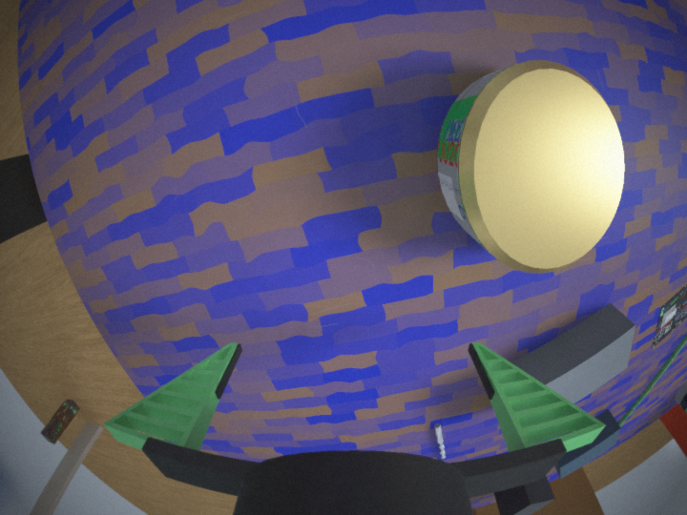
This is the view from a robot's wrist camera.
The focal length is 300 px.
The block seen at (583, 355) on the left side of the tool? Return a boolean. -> false
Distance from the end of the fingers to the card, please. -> 30.0 centimetres
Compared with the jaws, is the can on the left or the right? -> right
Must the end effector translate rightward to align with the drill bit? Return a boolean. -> true
